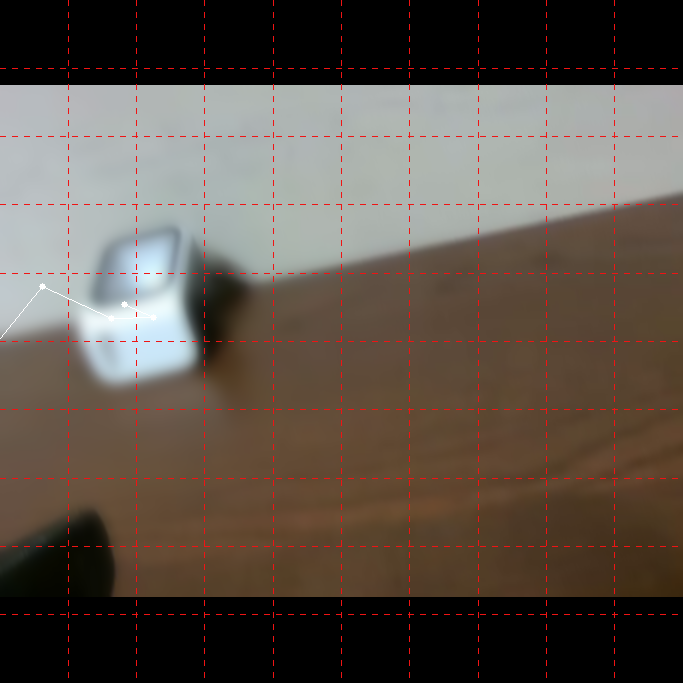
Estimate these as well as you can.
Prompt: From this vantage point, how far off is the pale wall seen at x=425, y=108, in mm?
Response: approx. 552 millimetres

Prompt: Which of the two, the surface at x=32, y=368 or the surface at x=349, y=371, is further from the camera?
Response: the surface at x=32, y=368

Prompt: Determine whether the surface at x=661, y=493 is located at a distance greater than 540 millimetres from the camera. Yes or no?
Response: no

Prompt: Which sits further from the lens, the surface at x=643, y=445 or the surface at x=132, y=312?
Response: the surface at x=132, y=312

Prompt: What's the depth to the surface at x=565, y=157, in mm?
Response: approx. 562 millimetres

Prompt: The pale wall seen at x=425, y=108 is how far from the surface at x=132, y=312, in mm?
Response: approx. 301 millimetres

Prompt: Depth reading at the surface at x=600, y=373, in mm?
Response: approx. 379 millimetres

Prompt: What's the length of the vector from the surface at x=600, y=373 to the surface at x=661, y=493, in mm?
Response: approx. 104 millimetres

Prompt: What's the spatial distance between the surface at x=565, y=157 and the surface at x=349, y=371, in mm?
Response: approx. 296 millimetres

